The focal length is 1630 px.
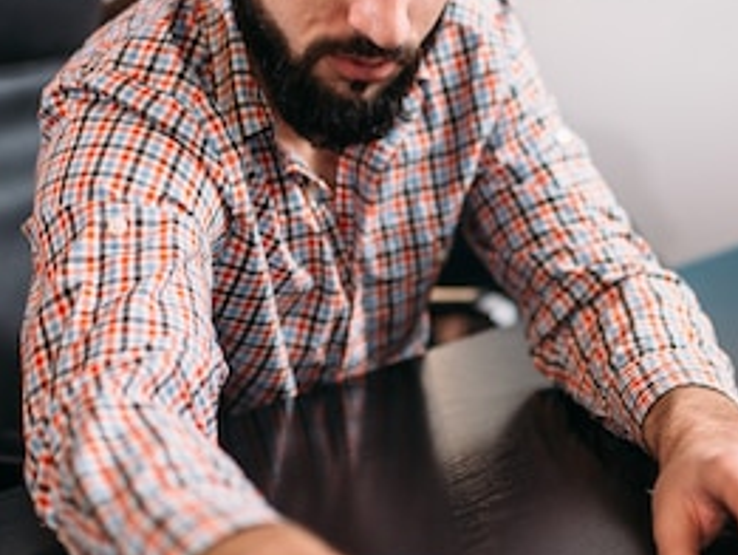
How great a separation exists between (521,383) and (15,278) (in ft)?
1.84

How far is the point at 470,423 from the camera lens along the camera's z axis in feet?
3.84

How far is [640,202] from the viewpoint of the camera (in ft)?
10.8

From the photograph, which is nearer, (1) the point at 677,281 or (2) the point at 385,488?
(2) the point at 385,488

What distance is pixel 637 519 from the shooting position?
3.26ft

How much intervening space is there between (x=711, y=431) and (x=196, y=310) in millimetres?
341

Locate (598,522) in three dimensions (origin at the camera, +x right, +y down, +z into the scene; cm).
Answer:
(14, 15, 98)

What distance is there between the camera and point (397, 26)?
1218 millimetres

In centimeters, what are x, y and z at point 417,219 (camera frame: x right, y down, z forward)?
(4, -5, 149)

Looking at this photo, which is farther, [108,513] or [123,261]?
[123,261]

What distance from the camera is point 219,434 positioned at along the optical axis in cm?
111

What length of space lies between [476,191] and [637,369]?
1.25 feet

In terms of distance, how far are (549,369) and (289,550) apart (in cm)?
59

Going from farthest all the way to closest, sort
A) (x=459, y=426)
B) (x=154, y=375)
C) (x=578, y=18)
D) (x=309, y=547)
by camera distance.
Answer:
1. (x=578, y=18)
2. (x=459, y=426)
3. (x=154, y=375)
4. (x=309, y=547)

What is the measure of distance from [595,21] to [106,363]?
2.47m

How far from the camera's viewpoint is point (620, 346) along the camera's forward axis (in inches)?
47.1

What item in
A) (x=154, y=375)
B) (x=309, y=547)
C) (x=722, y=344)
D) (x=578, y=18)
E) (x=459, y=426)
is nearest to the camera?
(x=309, y=547)

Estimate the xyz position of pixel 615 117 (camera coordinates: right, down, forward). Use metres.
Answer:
(0.49, -0.32, 3.27)

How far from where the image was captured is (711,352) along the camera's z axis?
4.03 feet

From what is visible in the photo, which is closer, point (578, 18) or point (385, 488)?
point (385, 488)

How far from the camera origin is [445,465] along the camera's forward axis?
1.07 meters

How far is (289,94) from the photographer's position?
1292mm

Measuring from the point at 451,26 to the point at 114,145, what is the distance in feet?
1.43
